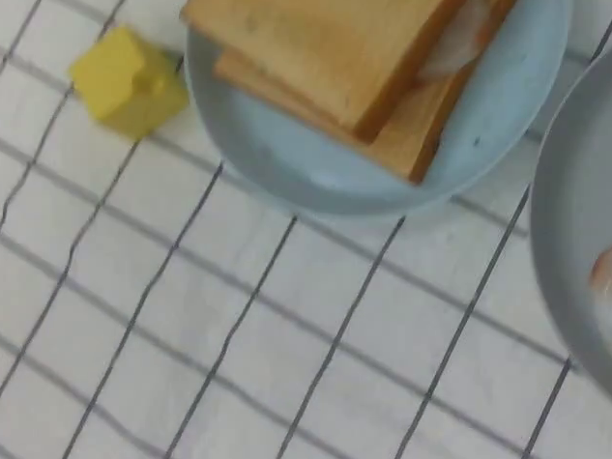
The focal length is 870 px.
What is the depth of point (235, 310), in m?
0.414
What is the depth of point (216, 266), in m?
0.422
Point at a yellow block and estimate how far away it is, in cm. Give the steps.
Pixel: (127, 83)
Endpoints: (95, 44), (159, 124)
Apparent span = √((159 - 95)² + (124 - 44)²) = 102 px
Real span ≈ 4.9 cm
Depth = focal length · real span / apparent span = 870 · 4.9 / 102 = 41.8 cm
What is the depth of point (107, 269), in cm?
43.6
